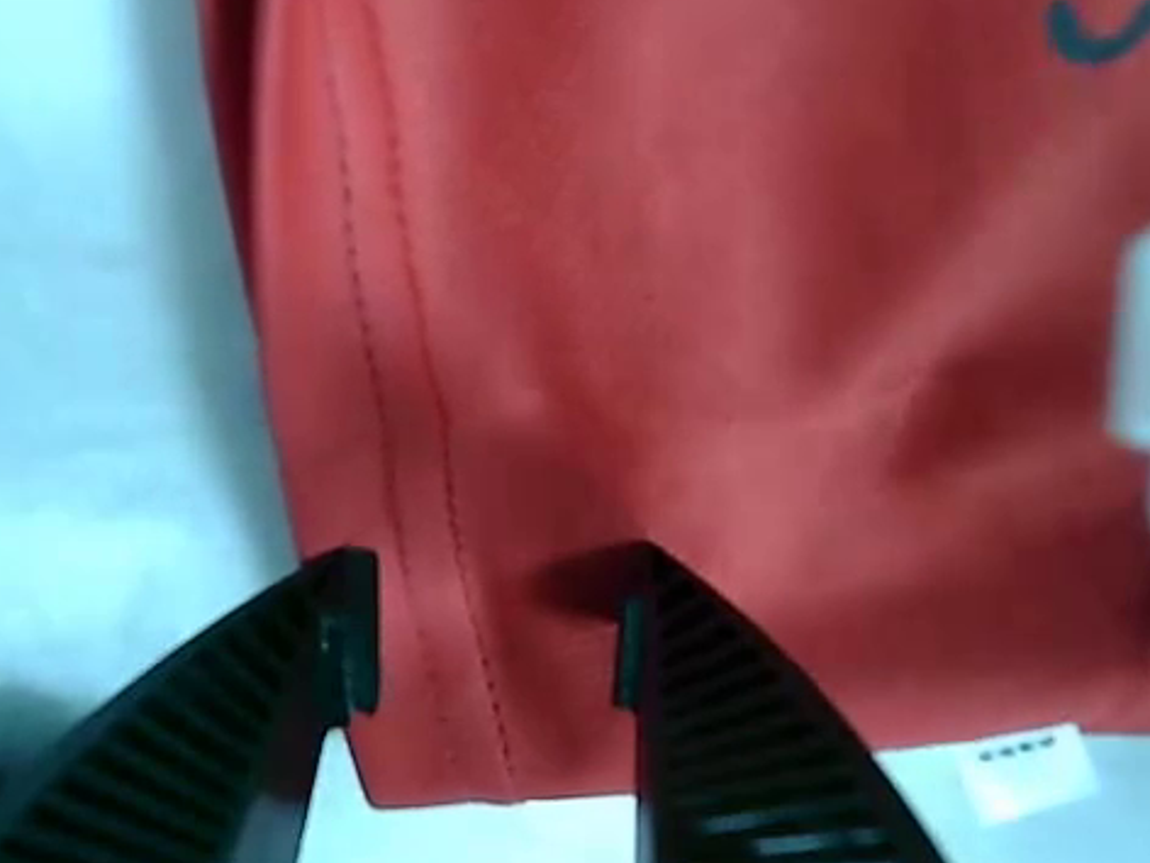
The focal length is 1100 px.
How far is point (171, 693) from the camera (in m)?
0.103
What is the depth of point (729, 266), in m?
0.120
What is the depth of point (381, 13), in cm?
10.5
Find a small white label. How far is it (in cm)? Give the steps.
Pixel: (1024, 769)
Edges: (969, 792), (1086, 753)
Apparent size = √((1086 - 969)² + (792 - 753)²) = 123 px
True size ≈ 1.7 cm
Depth = focal length · true size / apparent size = 1100 · 1.7 / 123 = 15.2 cm
